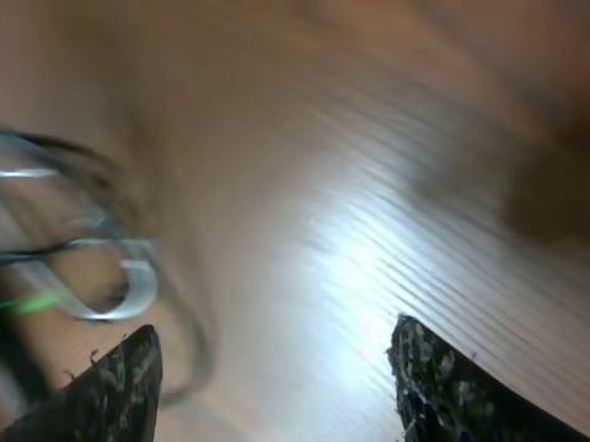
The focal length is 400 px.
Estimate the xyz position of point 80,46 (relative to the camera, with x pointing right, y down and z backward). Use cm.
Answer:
(-11.7, -9.6, -20.9)

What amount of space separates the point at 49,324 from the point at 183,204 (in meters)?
0.248

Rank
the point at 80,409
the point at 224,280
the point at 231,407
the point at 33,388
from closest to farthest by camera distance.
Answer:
the point at 80,409 < the point at 224,280 < the point at 231,407 < the point at 33,388

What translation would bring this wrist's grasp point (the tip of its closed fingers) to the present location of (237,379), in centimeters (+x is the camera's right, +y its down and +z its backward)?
(-2.2, 4.6, -10.6)

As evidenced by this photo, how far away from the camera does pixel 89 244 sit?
0.850ft

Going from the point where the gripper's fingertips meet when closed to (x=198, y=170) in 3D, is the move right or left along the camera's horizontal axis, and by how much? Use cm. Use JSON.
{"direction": "left", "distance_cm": 3.7}

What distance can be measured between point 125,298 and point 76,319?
8.9 cm

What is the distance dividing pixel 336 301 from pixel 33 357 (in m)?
0.377

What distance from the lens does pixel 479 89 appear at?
0.355 ft

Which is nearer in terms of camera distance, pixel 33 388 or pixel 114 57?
pixel 114 57

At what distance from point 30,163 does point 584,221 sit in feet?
1.072

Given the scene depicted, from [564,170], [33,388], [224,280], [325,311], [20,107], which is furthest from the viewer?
[33,388]

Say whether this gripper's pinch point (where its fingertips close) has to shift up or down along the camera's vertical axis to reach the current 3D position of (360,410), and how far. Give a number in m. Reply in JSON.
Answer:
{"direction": "down", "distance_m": 0.040}

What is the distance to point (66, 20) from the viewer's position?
0.210 m

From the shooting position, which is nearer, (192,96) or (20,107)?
(192,96)

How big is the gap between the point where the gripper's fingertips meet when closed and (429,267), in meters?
0.063

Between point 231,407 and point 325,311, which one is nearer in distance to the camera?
point 325,311

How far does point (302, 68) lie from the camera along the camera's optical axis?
0.136 m

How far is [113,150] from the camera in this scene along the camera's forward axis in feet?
0.703

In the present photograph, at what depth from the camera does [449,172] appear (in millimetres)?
118

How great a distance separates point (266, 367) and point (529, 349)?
0.110 m

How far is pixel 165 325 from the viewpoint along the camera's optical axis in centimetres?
22.8

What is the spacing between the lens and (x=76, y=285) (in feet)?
0.941

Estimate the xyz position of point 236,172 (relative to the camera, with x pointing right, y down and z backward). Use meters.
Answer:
(-0.025, -0.020, -0.166)

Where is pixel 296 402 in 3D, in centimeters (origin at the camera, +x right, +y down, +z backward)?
(0.1, 8.1, -17.9)

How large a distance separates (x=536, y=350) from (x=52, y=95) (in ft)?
0.913

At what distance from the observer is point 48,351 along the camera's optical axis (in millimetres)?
363
